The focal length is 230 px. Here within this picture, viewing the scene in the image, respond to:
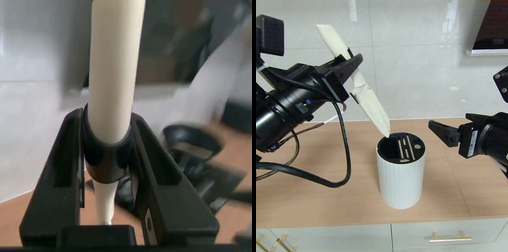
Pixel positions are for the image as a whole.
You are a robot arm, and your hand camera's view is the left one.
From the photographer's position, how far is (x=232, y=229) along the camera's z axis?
0.779m

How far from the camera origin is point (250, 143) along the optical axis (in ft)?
5.488

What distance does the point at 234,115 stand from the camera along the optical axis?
1.909m

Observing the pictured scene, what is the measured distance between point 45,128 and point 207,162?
0.827 m

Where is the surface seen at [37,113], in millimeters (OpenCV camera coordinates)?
(-285, -40, 695)

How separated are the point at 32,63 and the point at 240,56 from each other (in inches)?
76.45

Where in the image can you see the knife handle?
[113, 63]

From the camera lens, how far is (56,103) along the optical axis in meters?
0.744

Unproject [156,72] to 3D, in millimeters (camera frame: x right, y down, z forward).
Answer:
(114, -210, 929)

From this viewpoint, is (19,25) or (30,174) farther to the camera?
(30,174)

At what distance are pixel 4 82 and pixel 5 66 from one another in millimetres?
41

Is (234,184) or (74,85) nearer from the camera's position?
(74,85)

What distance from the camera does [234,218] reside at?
2.759ft

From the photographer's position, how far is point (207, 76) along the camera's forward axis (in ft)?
5.501

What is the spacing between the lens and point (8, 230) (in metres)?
0.574

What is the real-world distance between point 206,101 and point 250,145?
43.1 centimetres

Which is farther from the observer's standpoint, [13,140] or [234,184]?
[234,184]

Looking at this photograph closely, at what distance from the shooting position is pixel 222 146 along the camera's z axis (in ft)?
3.714
